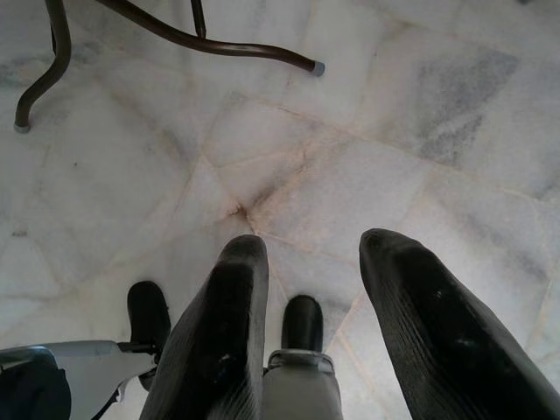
Depth of pixel (468, 103) from the viewer? Give it in millimetres. Digits only.
676
Camera distance of pixel (373, 35)? Give it in millimetres. Digits only.
715
Depth reading at pixel (282, 138)? Give it in millimetres. Digits only.
701
